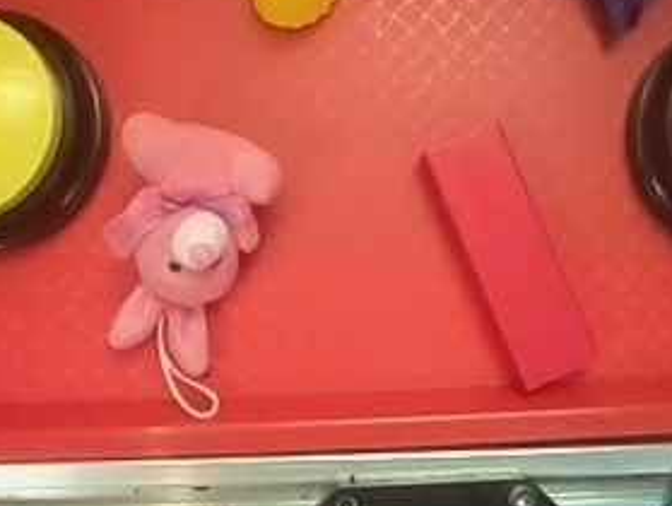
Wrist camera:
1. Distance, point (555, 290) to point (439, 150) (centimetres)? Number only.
6.4
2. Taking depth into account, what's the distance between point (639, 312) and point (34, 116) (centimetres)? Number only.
22.1
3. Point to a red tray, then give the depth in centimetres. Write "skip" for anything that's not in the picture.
(340, 372), 28.6 cm
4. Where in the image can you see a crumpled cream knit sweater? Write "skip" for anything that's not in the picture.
skip
